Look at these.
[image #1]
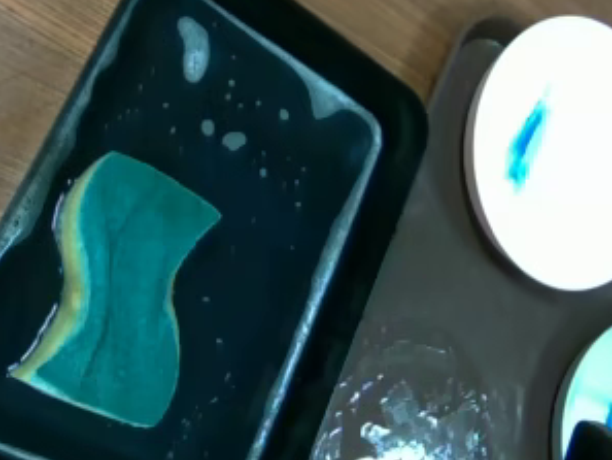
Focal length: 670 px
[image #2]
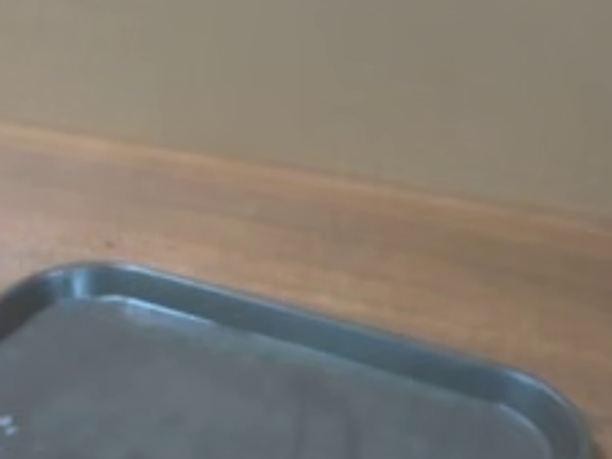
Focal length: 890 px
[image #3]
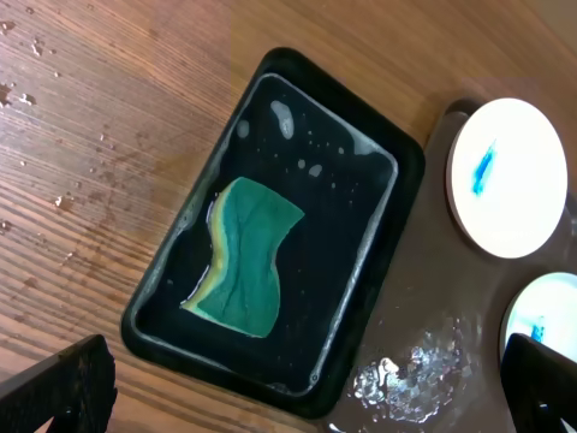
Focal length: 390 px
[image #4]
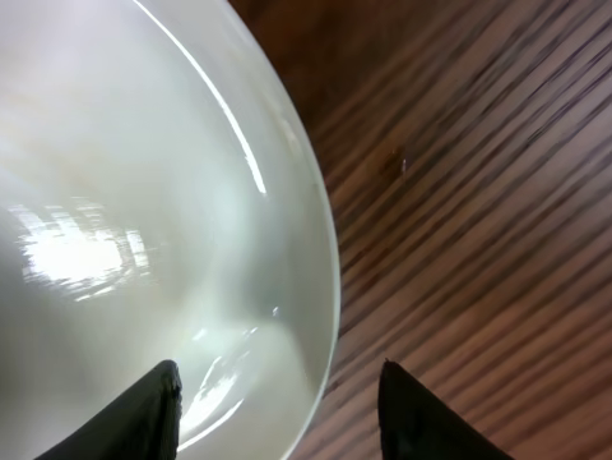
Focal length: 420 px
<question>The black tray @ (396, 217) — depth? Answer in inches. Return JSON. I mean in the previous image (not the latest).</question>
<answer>{"result_in": 15.4}</answer>
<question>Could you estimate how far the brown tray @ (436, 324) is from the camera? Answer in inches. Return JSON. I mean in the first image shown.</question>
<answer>{"result_in": 17.1}</answer>
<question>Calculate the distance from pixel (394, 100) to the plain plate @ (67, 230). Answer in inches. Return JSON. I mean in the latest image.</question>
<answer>{"result_in": 3.4}</answer>
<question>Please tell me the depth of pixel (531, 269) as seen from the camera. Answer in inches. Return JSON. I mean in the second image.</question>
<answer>{"result_in": 21.4}</answer>
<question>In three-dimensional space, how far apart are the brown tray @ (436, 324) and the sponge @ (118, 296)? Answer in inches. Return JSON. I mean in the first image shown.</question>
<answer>{"result_in": 8.2}</answer>
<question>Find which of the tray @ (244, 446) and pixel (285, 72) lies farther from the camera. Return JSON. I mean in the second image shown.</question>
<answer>{"result": "pixel (285, 72)"}</answer>
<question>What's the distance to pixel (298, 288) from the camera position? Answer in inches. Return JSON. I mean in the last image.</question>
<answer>{"result_in": 4.0}</answer>
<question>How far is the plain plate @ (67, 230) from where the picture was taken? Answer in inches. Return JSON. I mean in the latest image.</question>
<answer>{"result_in": 4.0}</answer>
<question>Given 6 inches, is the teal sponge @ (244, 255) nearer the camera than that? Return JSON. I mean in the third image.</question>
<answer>{"result": false}</answer>
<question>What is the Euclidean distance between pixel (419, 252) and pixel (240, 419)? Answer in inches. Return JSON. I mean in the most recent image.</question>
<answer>{"result_in": 2.7}</answer>
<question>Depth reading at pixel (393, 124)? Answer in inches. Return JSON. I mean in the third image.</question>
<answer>{"result_in": 16.2}</answer>
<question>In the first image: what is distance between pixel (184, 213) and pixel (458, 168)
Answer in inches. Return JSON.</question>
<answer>{"result_in": 7.9}</answer>
